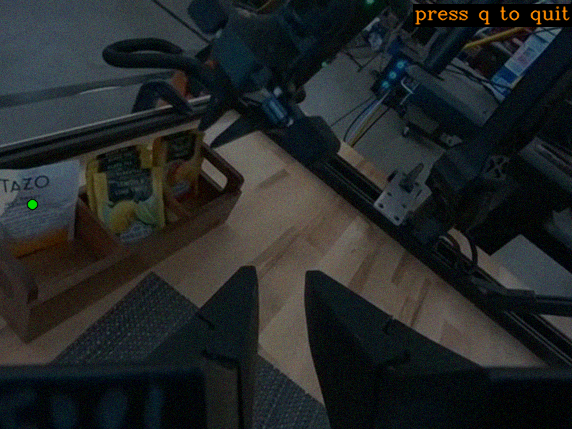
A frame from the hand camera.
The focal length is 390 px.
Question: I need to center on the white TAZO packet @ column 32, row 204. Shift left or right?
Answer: Left.

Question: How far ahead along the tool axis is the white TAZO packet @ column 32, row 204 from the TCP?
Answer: 6.7 inches.

